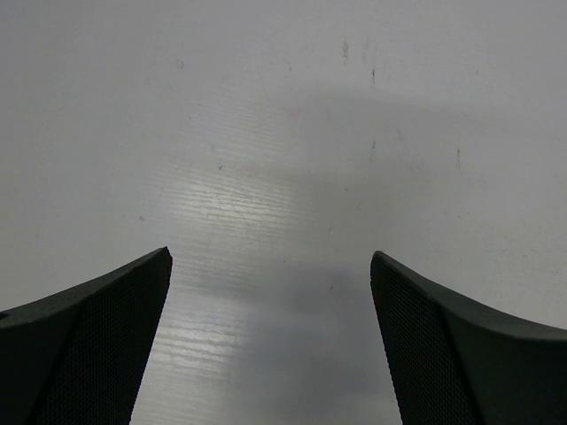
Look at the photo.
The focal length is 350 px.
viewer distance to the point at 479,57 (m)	0.262
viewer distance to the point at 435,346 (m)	0.082
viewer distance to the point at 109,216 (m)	0.241
